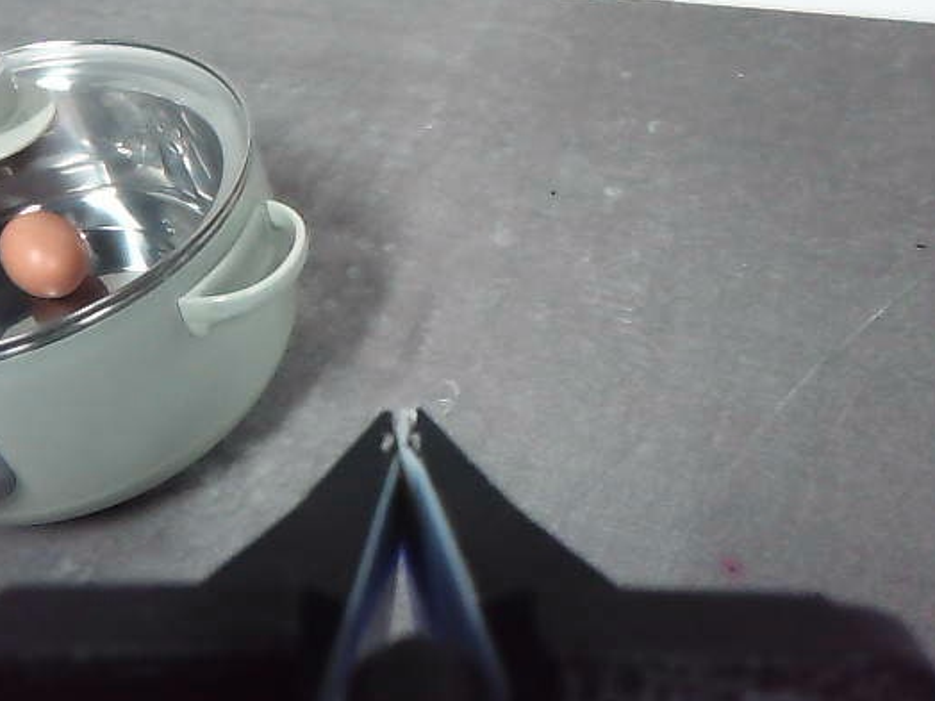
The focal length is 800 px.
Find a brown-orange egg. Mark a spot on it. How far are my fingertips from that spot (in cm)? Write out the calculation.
Where the fingertips would meet: at (402, 431), depth ≈ 13.4 cm
Brown-orange egg: at (43, 254), depth ≈ 41.9 cm
Forward = object depth - fingertip depth = 41.9 - 13.4 = 28.5 cm
Right of the fingertips ≈ -18.6 cm
Down from the fingertips ≈ -3.7 cm
Total distance = √(forward² + right² + down²) = √(28.5² + (-18.6)² + (-3.7)²) = 34.2 cm
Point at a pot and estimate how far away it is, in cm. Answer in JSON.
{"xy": [88, 368], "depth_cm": 32.5}
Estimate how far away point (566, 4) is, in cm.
73.4
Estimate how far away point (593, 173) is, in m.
0.56
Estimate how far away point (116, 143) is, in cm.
46.1
